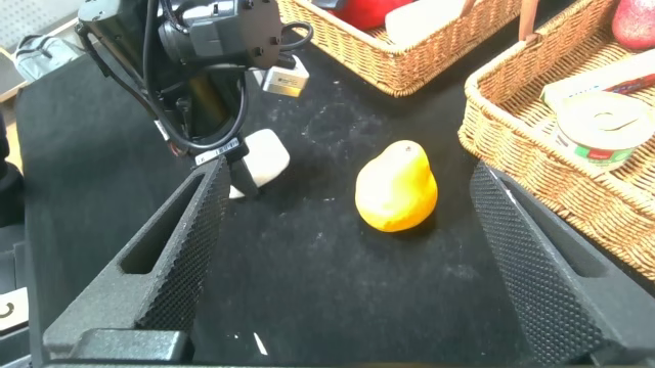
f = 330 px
Q: Write the position of the yellow pear relative to the camera as x, y, z, in metres, using the axes x right, y down, z forward.
A: (0.057, -0.003, 0.268)
